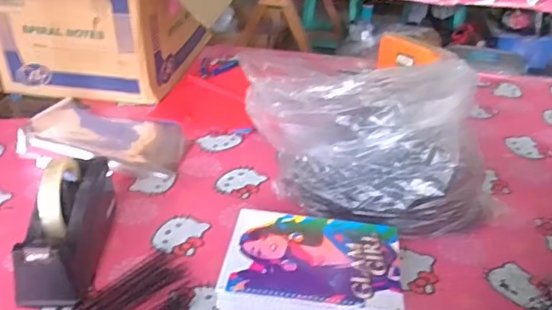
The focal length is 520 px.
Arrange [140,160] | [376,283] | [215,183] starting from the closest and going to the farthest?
[376,283] < [215,183] < [140,160]

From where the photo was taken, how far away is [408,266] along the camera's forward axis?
0.705 m

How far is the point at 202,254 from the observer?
0.713 metres

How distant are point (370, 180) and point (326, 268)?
14.9 centimetres

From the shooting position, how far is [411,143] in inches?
26.72

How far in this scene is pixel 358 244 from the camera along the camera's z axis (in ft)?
2.155

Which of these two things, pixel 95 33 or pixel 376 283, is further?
pixel 95 33

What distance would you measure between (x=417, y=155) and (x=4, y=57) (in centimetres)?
88.2

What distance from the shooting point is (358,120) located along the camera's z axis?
0.663 m

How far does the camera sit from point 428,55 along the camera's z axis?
1095mm

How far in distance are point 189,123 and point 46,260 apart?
18.38 inches

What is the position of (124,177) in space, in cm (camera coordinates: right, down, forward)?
(-25.3, 3.8, 87.7)

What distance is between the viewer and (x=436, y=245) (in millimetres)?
741

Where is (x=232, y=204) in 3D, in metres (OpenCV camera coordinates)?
(-0.068, 0.077, 0.812)

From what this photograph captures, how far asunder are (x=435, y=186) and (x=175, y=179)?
1.384ft

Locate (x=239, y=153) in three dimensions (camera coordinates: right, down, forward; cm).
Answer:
(-6.5, -0.2, 94.8)

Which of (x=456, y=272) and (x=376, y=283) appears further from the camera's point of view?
(x=456, y=272)

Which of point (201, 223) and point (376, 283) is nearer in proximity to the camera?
point (376, 283)

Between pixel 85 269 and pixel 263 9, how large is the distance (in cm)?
199.1

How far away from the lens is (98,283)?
2.182 ft

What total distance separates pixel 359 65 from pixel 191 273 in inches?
33.69

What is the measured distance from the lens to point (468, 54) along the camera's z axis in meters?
2.569

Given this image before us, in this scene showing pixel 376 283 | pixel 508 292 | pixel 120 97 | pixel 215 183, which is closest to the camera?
pixel 376 283
